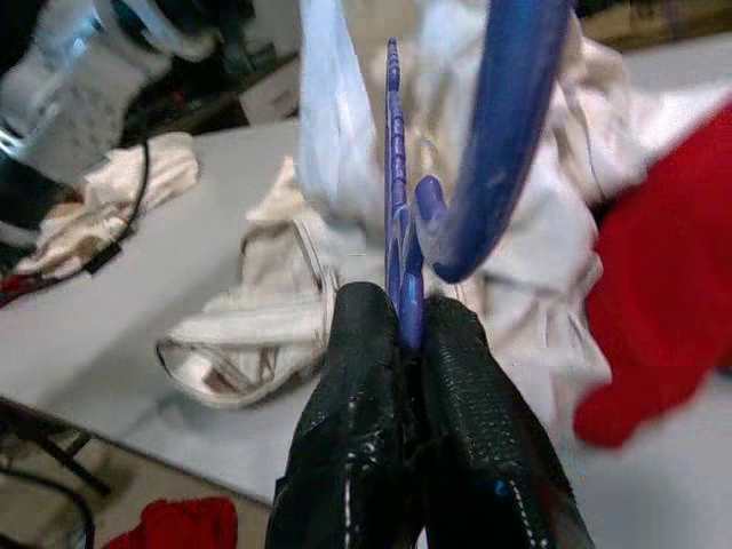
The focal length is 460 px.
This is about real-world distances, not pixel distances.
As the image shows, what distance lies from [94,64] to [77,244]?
1.715ft

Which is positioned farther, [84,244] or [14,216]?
[84,244]

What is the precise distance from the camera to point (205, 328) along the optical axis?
37.0 cm

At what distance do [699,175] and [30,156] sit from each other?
1.308 feet

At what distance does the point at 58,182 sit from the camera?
0.298 meters

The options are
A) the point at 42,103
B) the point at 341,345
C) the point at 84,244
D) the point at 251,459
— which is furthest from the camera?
the point at 84,244

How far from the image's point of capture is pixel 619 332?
0.269 metres

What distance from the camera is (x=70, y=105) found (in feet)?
0.864

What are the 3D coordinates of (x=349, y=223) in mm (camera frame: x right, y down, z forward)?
(-12, -31, 307)

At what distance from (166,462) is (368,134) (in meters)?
0.275

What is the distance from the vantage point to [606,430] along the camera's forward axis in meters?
0.244

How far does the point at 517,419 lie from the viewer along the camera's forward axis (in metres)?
0.061

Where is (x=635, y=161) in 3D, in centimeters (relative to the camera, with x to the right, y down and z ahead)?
(17.9, -7.3, 30.9)

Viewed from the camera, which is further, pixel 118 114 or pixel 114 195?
pixel 114 195

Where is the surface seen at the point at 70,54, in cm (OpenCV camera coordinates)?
(-15.9, -11.5, 24.6)

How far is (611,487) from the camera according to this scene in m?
0.229

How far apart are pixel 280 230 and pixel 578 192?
0.224 meters

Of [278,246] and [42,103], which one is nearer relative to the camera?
[42,103]

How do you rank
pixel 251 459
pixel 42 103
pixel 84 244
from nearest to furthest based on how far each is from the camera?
pixel 42 103, pixel 251 459, pixel 84 244

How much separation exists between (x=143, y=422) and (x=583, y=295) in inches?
13.88

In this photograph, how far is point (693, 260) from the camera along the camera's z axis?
0.260 metres

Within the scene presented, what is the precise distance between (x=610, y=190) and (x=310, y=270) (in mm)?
217

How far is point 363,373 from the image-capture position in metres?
0.065
